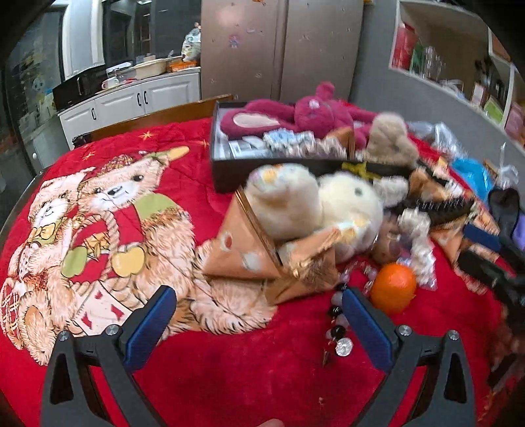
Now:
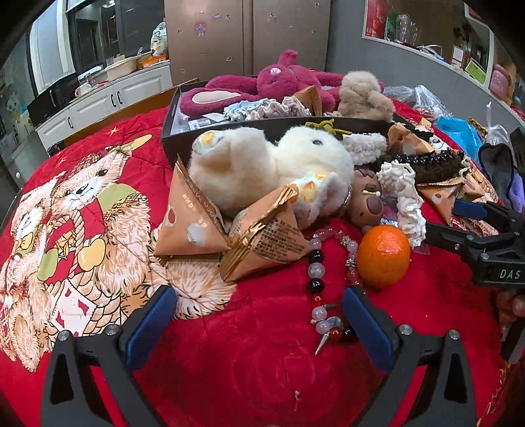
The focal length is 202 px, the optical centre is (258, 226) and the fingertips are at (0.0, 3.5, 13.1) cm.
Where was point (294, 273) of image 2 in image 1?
[326, 301]
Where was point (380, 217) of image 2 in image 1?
[397, 258]
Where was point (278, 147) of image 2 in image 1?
[325, 192]
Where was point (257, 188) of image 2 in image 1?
[303, 225]
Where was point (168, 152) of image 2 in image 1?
[216, 174]
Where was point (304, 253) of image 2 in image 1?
[335, 284]
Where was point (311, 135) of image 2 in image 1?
[353, 185]
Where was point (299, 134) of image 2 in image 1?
[344, 183]
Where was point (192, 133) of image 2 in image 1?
[243, 161]
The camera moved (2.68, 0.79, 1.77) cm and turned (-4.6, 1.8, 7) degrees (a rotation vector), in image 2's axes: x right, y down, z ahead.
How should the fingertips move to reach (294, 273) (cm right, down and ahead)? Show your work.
Same point in image 1: (326, 301)
Lens distortion: too large to triangulate
Depth ≈ 11.6 cm
Right of the camera ≈ 2.2 cm
Down from the camera ≈ 2.8 cm
Offset = (right, down, depth) - fingertips = (2.2, 2.8, 11.6) - (0.0, 3.5, 13.1) = (2.2, -0.7, -1.5) cm
Between the fingers? maybe
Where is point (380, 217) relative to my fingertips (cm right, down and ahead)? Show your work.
Same point in image 1: (397, 258)
Lens distortion: too large to triangulate
Depth ≈ 12.2 cm
Right of the camera ≈ 8.5 cm
Down from the camera ≈ -0.6 cm
Offset = (right, down, depth) - fingertips = (8.5, -0.6, 12.2) - (0.0, 3.5, 13.1) = (8.5, -4.1, -0.9) cm
Between the fingers? no
